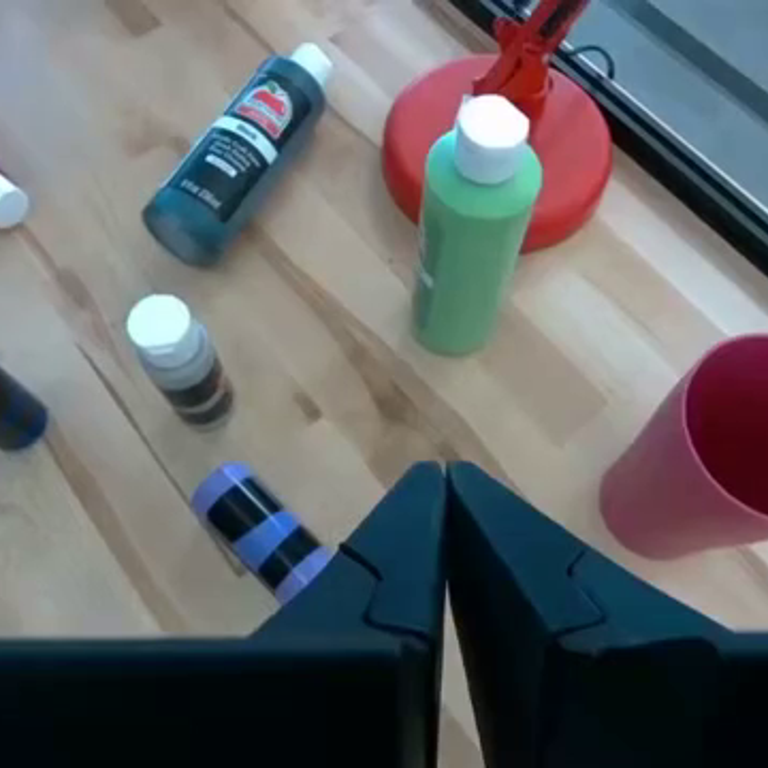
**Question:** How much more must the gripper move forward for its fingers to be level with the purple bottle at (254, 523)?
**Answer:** I'd say 188 mm.

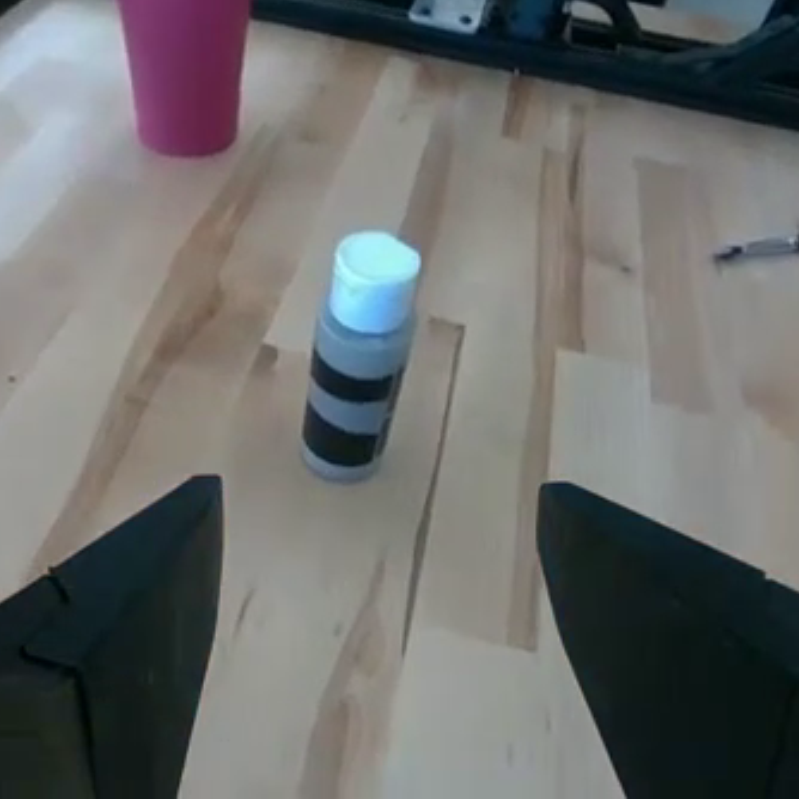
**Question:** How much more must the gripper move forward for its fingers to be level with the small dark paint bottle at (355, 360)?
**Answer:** I'd say 144 mm.

